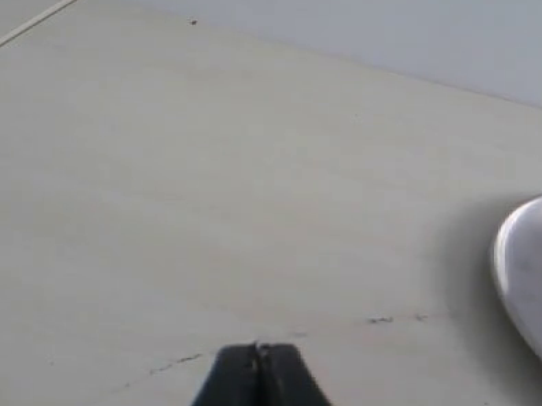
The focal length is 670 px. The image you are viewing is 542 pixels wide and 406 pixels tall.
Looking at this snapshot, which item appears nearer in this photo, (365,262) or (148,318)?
(148,318)

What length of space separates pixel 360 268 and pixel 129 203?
6.04 inches

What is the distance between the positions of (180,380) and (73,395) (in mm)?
50

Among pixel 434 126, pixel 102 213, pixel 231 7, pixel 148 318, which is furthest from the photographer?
pixel 231 7

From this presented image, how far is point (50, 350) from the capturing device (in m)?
0.329

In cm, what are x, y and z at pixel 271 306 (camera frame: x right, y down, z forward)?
(0.0, 5.9, 38.0)

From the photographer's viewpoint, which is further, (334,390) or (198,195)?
(198,195)

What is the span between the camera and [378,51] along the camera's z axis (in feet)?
2.210

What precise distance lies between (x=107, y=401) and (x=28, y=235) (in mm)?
131

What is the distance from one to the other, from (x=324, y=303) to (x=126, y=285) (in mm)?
113

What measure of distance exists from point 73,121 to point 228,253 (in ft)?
0.595

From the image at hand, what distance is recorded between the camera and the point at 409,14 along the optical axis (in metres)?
0.646

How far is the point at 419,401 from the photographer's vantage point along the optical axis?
0.343 metres

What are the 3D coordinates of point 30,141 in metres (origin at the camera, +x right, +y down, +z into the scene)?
(-0.170, -0.043, 0.475)

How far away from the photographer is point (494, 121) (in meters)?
0.622

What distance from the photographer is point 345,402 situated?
33.3cm

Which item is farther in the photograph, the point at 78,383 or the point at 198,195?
the point at 198,195

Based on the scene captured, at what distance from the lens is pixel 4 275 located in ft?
1.199

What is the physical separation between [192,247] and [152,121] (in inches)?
6.05

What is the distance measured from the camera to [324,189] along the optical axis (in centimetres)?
48.6

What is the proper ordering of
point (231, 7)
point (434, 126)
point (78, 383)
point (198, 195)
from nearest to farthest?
point (78, 383) < point (198, 195) < point (434, 126) < point (231, 7)

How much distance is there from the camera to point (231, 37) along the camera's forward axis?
684mm

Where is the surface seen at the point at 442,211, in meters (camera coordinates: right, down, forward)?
(0.123, 0.006, 0.488)
